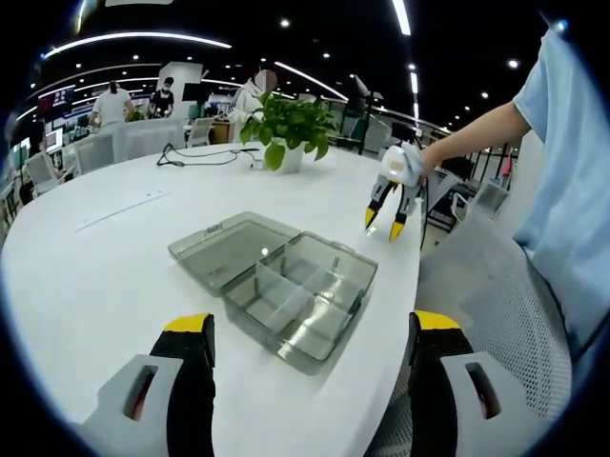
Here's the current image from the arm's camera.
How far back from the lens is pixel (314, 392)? 13.5 cm from the camera.
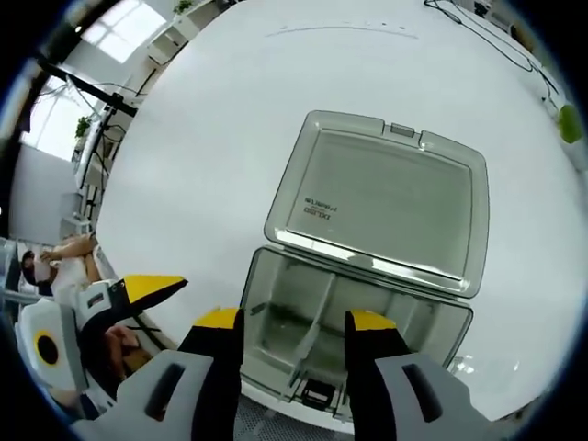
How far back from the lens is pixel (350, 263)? 11.7 cm from the camera.
